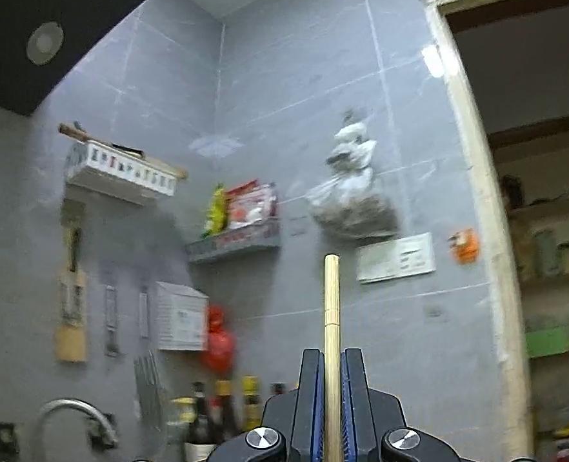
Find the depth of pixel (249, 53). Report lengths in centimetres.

I'd estimate 130.6 centimetres.

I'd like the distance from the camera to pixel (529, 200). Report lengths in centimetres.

Estimated at 185.6 centimetres.

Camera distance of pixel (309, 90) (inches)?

It's roughly 43.6 inches from the lens.

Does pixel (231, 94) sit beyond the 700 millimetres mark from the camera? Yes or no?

Yes.

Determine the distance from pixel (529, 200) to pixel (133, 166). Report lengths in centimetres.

Close to 194.9 centimetres.

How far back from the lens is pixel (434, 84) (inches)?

Roughly 35.2 inches.

